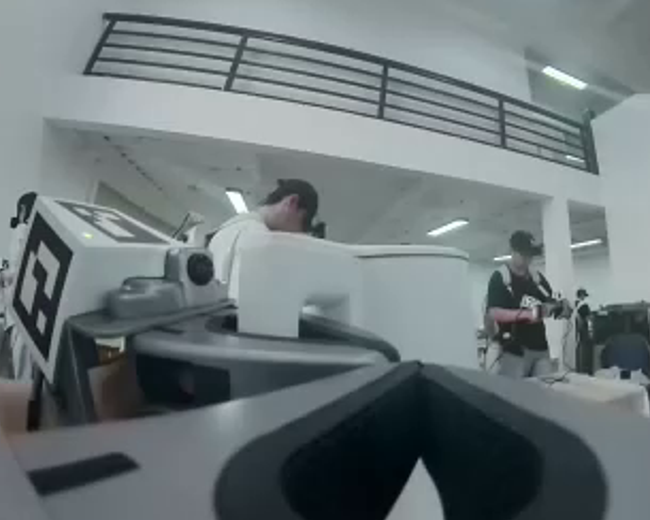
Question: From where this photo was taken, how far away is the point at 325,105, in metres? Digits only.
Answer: 2.785

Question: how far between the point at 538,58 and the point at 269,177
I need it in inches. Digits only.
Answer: 151.1

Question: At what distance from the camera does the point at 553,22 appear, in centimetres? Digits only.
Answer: 266.6

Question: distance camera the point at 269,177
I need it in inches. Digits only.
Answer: 144.0

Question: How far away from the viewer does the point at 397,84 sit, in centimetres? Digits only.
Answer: 288.2

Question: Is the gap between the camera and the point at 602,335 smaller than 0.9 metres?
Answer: no

